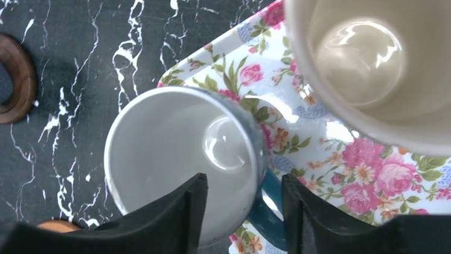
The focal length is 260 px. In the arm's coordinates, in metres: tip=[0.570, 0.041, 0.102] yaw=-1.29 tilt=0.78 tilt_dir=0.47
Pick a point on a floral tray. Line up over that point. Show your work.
Floral tray: pixel (381, 181)
Going straight down, the gripper lands at: (263, 158)
Error right in the image ~ 0.096 m
Error up in the image ~ -0.017 m
Image right, in the arm's axes = (cos(yaw), sin(yaw)) = (cos(-1.29), sin(-1.29)) = (0.277, -0.961)
Image up, in the arm's axes = (-sin(yaw), cos(yaw)) = (0.961, 0.277)
Move = error right * image right + error up * image up = 0.096 * (0.277, -0.961) + (-0.017) * (0.961, 0.277) = (0.010, -0.097) m
Target = tip + move = (0.570, 0.041) + (0.010, -0.097) = (0.580, -0.056) m
Length of the move = sqrt(0.010**2 + (-0.097)**2) = 0.098 m
Lined up already (within 0.02 m)? 0.098 >= 0.02, so no
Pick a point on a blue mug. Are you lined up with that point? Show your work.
Blue mug: pixel (183, 132)
Going straight down, the gripper lands at: (263, 158)
Error right in the image ~ -0.046 m
Error up in the image ~ 0.025 m
Image right, in the arm's axes = (cos(yaw), sin(yaw)) = (cos(-1.29), sin(-1.29)) = (0.277, -0.961)
Image up, in the arm's axes = (-sin(yaw), cos(yaw)) = (0.961, 0.277)
Move = error right * image right + error up * image up = -0.046 * (0.277, -0.961) + 0.025 * (0.961, 0.277) = (0.011, 0.051) m
Target = tip + move = (0.570, 0.041) + (0.011, 0.051) = (0.581, 0.092) m
Length of the move = sqrt(0.011**2 + 0.051**2) = 0.052 m
Lined up (within 0.02 m)? 0.052 >= 0.02, so no
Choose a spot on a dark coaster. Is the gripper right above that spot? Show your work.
Dark coaster: pixel (15, 60)
Going straight down, the gripper lands at: (263, 158)
Error right in the image ~ -0.239 m
Error up in the image ~ 0.092 m
Image right, in the arm's axes = (cos(yaw), sin(yaw)) = (cos(-1.29), sin(-1.29)) = (0.277, -0.961)
Image up, in the arm's axes = (-sin(yaw), cos(yaw)) = (0.961, 0.277)
Move = error right * image right + error up * image up = -0.239 * (0.277, -0.961) + 0.092 * (0.961, 0.277) = (0.022, 0.255) m
Target = tip + move = (0.570, 0.041) + (0.022, 0.255) = (0.592, 0.296) m
Length of the move = sqrt(0.022**2 + 0.255**2) = 0.256 m
Lined up (within 0.02 m)? 0.256 >= 0.02, so no
